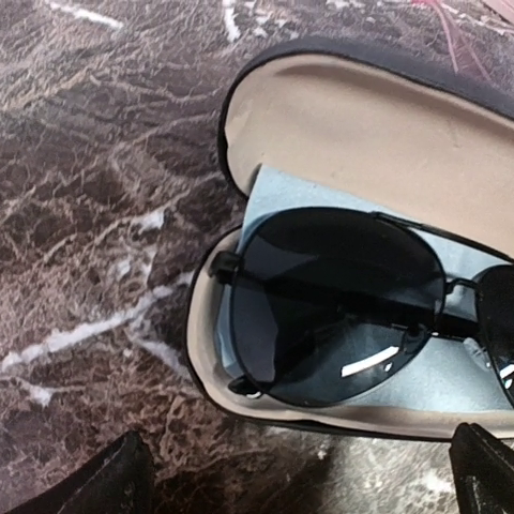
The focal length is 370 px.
1. sideways and vertical correction to aim the gripper at the case at 329,111?
right 0.5 cm, up 8.5 cm
2. How far to go forward till I'm level with the case at 329,111?
about 2.2 cm
